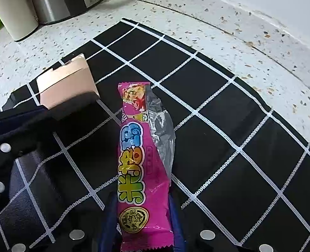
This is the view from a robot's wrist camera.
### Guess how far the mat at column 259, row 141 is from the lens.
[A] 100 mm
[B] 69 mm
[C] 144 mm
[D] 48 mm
[C] 144 mm

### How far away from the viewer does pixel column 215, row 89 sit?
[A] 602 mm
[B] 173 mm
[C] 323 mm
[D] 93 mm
[B] 173 mm

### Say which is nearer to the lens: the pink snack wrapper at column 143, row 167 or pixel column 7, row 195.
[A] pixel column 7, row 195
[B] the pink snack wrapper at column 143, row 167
[A] pixel column 7, row 195

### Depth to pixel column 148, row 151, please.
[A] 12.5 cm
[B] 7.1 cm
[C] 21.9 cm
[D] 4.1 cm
[A] 12.5 cm

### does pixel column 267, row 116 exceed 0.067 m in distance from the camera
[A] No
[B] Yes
[B] Yes

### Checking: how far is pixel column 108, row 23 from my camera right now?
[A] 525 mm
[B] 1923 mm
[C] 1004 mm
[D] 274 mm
[D] 274 mm

